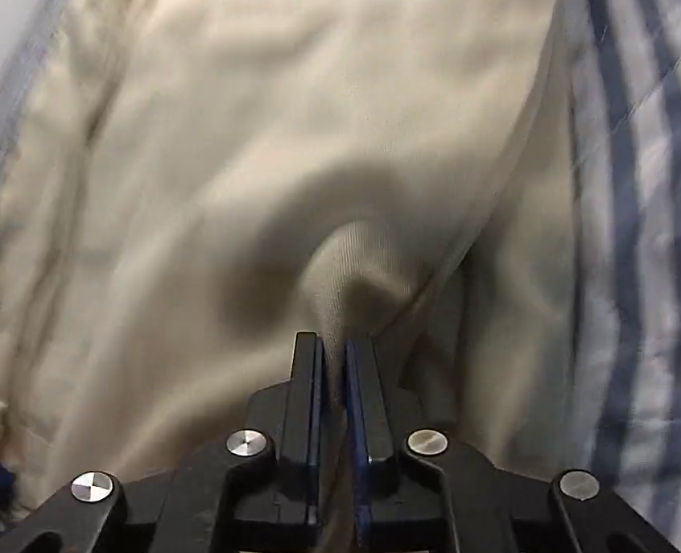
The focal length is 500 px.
Question: Out of the spot at pixel (40,278) and the spot at pixel (410,218), which is closer in?
Answer: The spot at pixel (410,218)

Question: Tell me how far it is between the spot at pixel (257,497) and the spot at pixel (553,386).
Answer: 4.1 inches

Question: From where the camera stands, is the spot at pixel (459,203) or the spot at pixel (540,505) closer?
Answer: The spot at pixel (540,505)

Question: What's the z-distance of the spot at pixel (257,497) from the camera?
Answer: 3.0 inches

